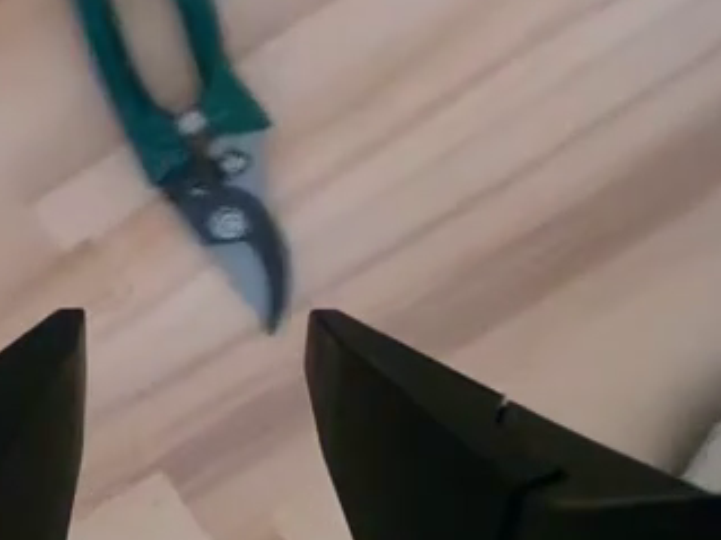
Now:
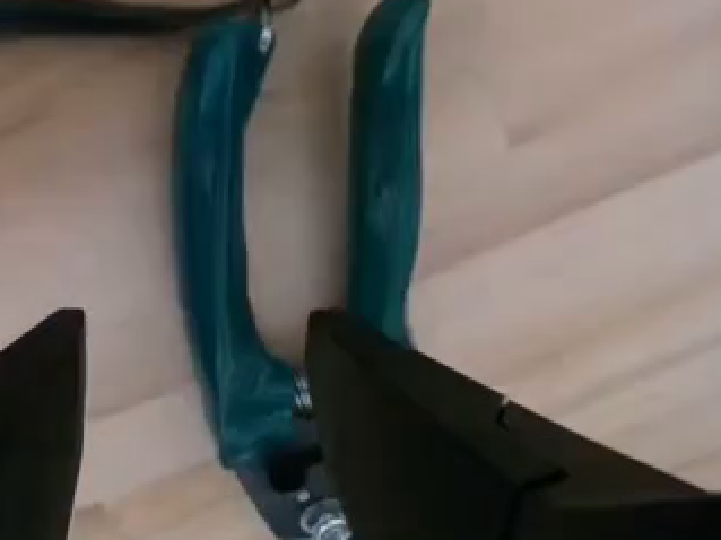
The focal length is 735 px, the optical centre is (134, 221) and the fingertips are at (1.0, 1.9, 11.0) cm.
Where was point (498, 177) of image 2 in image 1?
out of view
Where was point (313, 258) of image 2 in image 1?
[173, 50]
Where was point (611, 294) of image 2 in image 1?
[385, 50]
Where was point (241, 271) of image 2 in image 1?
[130, 63]
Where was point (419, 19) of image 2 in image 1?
out of view
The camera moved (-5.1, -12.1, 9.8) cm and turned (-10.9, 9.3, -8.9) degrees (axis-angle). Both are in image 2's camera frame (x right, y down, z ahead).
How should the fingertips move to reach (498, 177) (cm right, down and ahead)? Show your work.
In image 1: out of view, so can't triangulate
Depth ≈ 15.4 cm
Right of the camera = (x - centre x) · depth / focal length = (498 - 134) · 15.4 / 735 = 7.6 cm
Down from the camera = (y - centre y) · depth / focal length = (177 - 221) · 15.4 / 735 = -0.9 cm
Offset = (right, down, depth) - fingertips = (7.6, -0.9, 15.4) - (1.0, 1.9, 11.0) = (6.6, -2.8, 4.4) cm
Between the fingers? no
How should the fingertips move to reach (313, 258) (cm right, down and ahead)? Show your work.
In image 1: (173, 50)
Lens distortion: small
With the camera's turn undone = (173, 50) rotated by (10.9, -9.3, 8.9) degrees = (91, -107)
Parallax in y = -107 - 258 = -365 px
Pixels from centre = -107 - 221 = -328 px
Depth = (focal length · move down - pixels from centre · move ahead) / parallax = (735 · (-12.1) - (-328) · 9.8) / (-365) = (-8893.5 - (-3214.4)) / (-365) = -5679.1 / (-365) = 15.6 cm
Right of the camera = (x - centre x) · depth / focal length = (313 - 134) · 15.6 / 735 = 3.8 cm
Down from the camera = (y - centre y) · depth / focal length = (258 - 221) · 15.6 / 735 = 0.8 cm
Offset = (right, down, depth) - fingertips = (3.8, 0.8, 15.6) - (1.0, 1.9, 11.0) = (2.8, -1.1, 4.6) cm
Between the fingers? no
